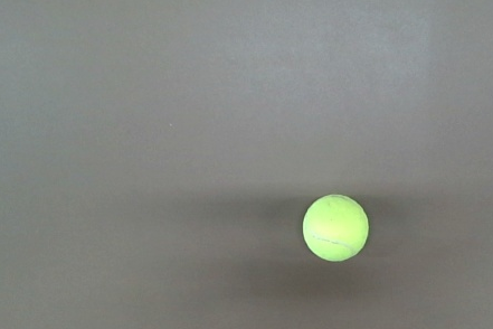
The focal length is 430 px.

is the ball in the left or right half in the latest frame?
right

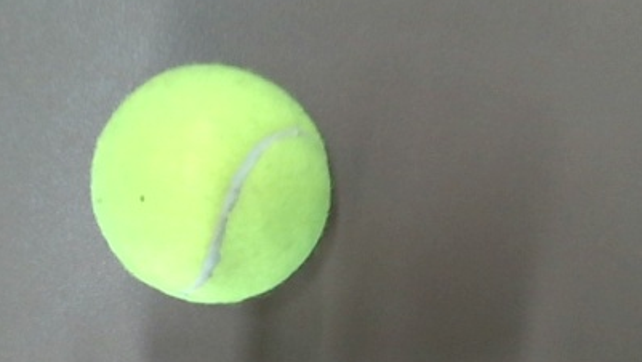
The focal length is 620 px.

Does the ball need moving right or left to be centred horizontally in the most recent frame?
right

